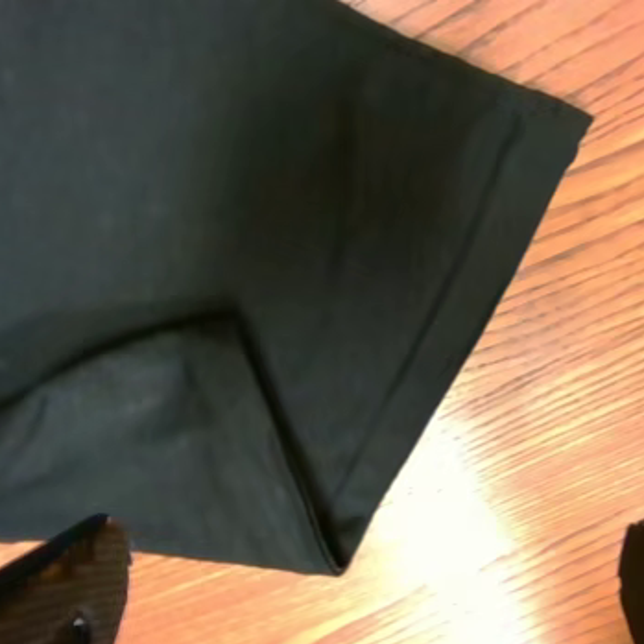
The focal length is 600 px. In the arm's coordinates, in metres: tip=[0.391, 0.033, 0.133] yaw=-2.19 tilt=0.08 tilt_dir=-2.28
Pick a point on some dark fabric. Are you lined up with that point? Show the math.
Dark fabric: at (166, 211)
Spot straight below the gripper: (345, 265)
Gap right in the image ~ -0.063 m
Gap up in the image ~ 0.021 m
Image right, in the arm's axes = (cos(yaw), sin(yaw)) = (cos(-2.19), sin(-2.19)) = (-0.580, -0.814)
Image up, in the arm's axes = (-sin(yaw), cos(yaw)) = (0.814, -0.580)
Move = gap right * image right + gap up * image up = -0.063 * (-0.580, -0.814) + 0.021 * (0.814, -0.580) = (0.054, 0.039) m
Target = tip + move = (0.391, 0.033) + (0.054, 0.039) = (0.445, 0.072) m
Length of the move = sqrt(0.054**2 + 0.039**2) = 0.067 m
Lined up (within 0.02 m)? 0.067 >= 0.02, so no
